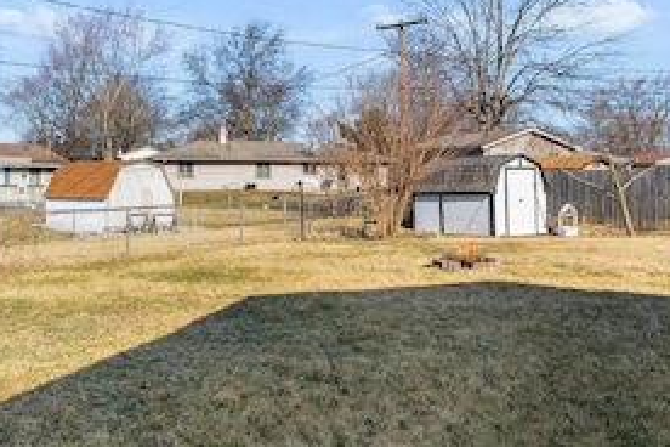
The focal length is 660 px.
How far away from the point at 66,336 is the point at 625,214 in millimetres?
17138

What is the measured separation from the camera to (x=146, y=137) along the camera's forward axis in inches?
1833

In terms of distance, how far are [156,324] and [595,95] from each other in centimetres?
3650

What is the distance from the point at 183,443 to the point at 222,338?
2733 millimetres

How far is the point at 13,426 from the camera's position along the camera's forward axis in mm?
4443

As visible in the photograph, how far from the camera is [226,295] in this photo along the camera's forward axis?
9696 mm

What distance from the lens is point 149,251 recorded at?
14.5 m

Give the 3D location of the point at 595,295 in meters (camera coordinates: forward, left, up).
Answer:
(10.19, -3.34, -0.94)

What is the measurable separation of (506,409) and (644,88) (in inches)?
2076

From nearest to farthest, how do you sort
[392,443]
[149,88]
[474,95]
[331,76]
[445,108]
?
[392,443]
[445,108]
[331,76]
[474,95]
[149,88]

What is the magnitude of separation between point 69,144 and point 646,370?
1765 inches

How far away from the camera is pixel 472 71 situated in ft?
119

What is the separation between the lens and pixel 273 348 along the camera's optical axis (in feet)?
22.2

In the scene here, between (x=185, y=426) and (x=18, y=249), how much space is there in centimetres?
1213

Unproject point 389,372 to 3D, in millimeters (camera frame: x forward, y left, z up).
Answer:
(6100, -400, -1288)

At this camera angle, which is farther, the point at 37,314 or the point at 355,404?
the point at 37,314

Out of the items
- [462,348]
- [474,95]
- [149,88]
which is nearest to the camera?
[462,348]

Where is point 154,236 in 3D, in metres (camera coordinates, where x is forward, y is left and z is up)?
(17.54, 5.01, -0.37)

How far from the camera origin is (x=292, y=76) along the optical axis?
51032mm

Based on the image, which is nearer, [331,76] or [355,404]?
[355,404]

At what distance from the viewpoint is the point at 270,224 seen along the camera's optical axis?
2249 centimetres

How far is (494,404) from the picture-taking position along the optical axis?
548 centimetres
